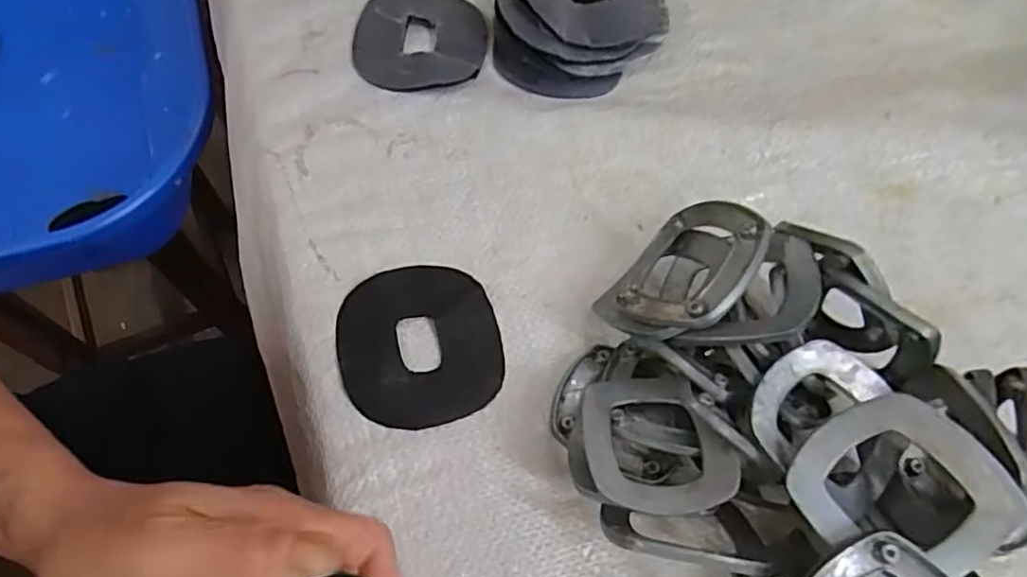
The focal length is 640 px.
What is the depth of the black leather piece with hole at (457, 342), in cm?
30.8
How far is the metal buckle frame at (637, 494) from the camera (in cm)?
25.8
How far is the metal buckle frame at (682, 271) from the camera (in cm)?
28.4
